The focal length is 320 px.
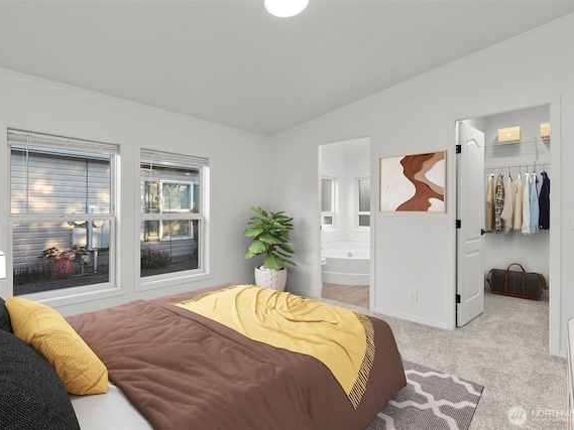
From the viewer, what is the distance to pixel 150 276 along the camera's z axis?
147 inches

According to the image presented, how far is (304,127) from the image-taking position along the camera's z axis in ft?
14.8

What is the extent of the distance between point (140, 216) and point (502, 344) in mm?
3766

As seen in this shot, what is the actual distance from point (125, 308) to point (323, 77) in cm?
275

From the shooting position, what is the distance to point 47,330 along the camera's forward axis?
116 centimetres

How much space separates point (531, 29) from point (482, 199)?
173 centimetres

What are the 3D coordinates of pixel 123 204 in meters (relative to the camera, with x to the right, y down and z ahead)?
(-1.72, -0.11, 3.36)

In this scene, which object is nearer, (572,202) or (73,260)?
(572,202)

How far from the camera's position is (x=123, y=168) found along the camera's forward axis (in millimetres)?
3328

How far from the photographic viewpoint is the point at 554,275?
8.98ft

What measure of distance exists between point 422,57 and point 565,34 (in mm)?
1060

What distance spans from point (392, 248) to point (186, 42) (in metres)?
2.91

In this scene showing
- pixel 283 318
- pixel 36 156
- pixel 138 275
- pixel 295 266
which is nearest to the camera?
pixel 283 318

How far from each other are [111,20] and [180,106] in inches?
54.9

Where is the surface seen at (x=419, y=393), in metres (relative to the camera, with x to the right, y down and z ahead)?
(0.86, 1.16, 2.13)

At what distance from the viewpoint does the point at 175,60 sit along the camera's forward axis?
9.06 ft

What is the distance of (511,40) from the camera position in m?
2.94

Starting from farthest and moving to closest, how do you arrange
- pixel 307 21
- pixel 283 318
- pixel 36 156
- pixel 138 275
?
pixel 138 275 → pixel 36 156 → pixel 307 21 → pixel 283 318

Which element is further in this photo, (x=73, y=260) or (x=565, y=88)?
(x=73, y=260)

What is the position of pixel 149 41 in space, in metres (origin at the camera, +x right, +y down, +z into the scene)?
(-1.06, -1.34, 2.47)

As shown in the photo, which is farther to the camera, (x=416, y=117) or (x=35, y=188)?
(x=416, y=117)

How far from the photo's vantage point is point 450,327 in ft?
10.9

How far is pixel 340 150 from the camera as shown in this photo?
6.66 metres
